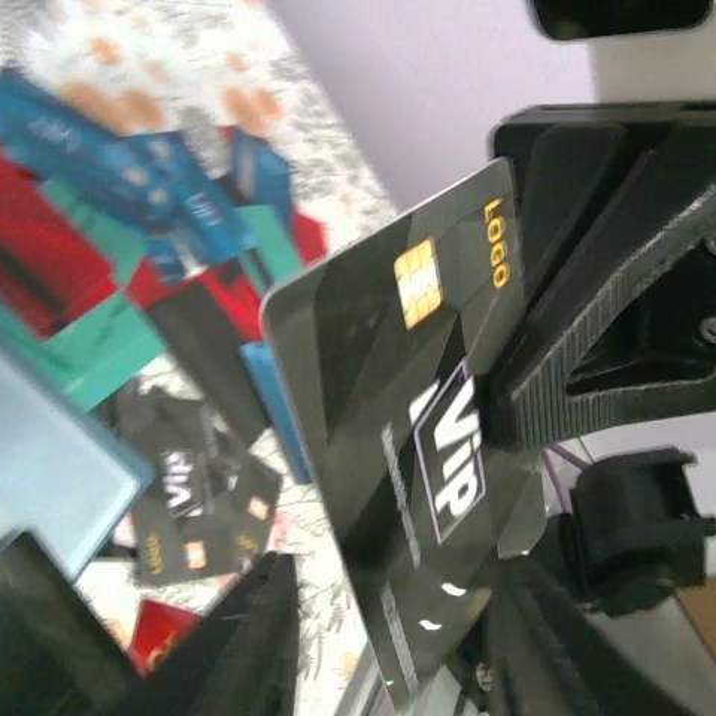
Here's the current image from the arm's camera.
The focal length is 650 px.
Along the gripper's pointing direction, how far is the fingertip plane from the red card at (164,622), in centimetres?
Looks like 11.7 centimetres.
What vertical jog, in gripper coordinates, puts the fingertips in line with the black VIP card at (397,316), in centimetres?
Move the gripper 3.8 centimetres up.
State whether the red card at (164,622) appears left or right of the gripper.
Pretty sure it's left.
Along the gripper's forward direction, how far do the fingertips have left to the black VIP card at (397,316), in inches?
About 0.5 inches.
